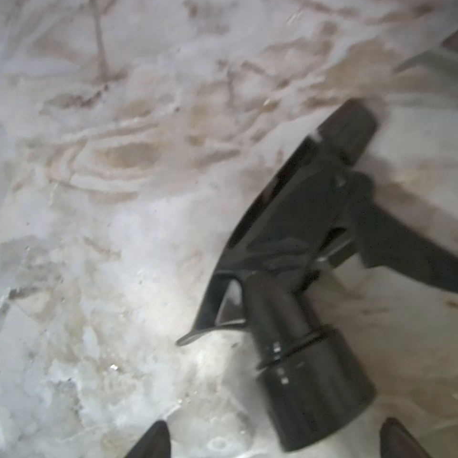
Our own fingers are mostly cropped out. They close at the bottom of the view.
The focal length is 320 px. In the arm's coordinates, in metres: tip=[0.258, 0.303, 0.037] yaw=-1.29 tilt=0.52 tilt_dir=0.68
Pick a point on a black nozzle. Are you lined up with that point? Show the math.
Black nozzle: pixel (320, 246)
Spot straight below the gripper: (278, 437)
Offset right in the picture: about 0.012 m
Offset up in the picture: about 0.053 m
Picture right, in the arm's axes = (cos(yaw), sin(yaw)) = (cos(-1.29), sin(-1.29)) = (0.277, -0.961)
Picture up, in the arm's axes = (-sin(yaw), cos(yaw)) = (0.961, 0.277)
Move = offset right * picture right + offset up * picture up = 0.012 * (0.277, -0.961) + 0.053 * (0.961, 0.277) = (0.054, 0.003) m
Goal = tip + move = (0.258, 0.303) + (0.054, 0.003) = (0.312, 0.306) m
Length of the move = sqrt(0.054^2 + 0.003^2) = 0.054 m
Lined up (within 0.02 m)? 0.054 >= 0.02, so no
